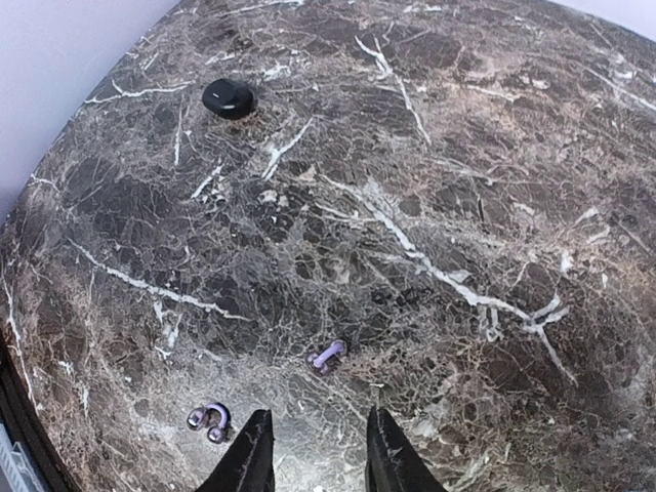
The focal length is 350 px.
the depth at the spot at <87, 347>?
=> about 0.277 metres
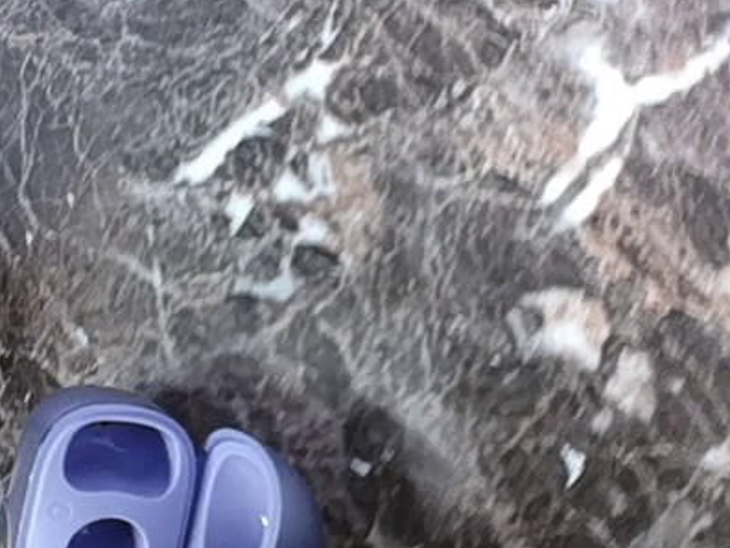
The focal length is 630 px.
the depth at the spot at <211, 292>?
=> about 0.117 metres
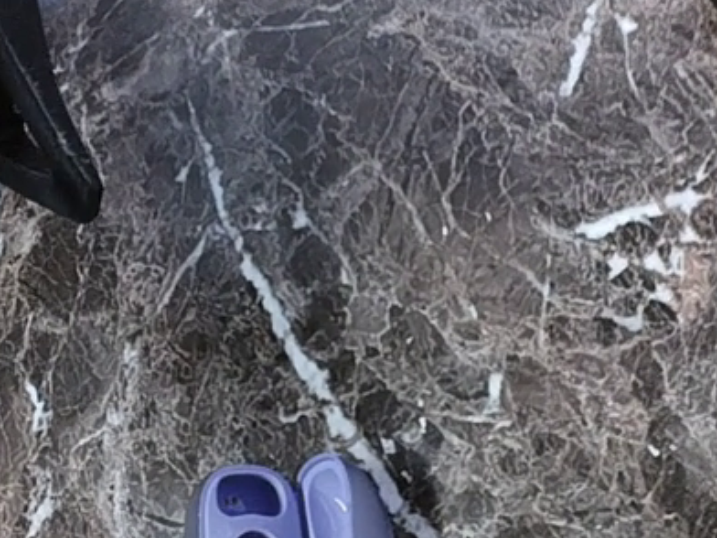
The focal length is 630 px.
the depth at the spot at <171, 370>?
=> about 0.213 metres
